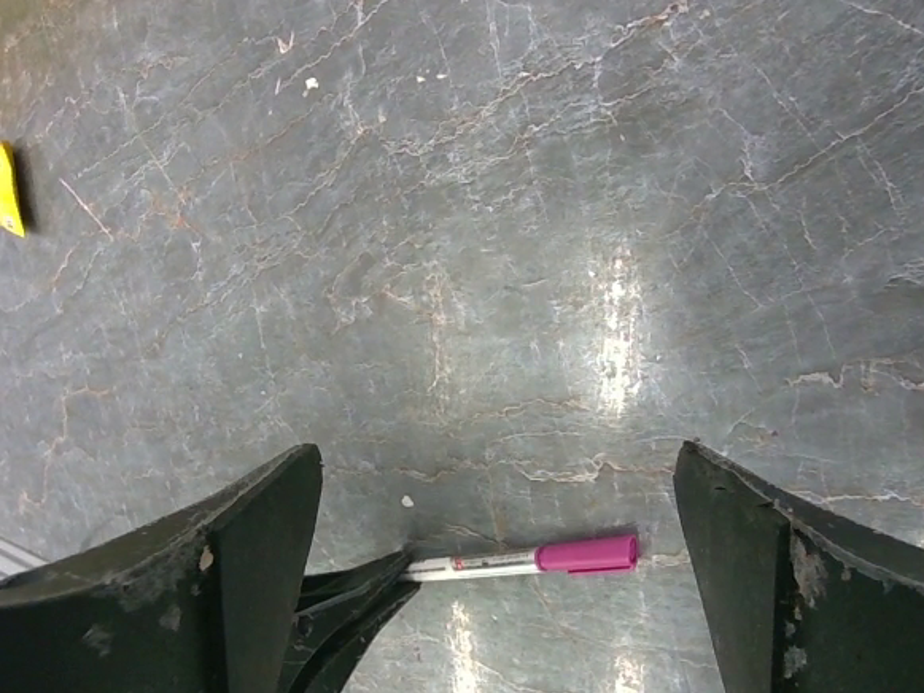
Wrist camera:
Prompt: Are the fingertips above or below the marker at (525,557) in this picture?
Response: above

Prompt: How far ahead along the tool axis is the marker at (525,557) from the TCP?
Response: 34mm

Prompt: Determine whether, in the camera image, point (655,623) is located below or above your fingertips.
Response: below

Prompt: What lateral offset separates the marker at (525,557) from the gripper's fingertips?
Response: 11mm right

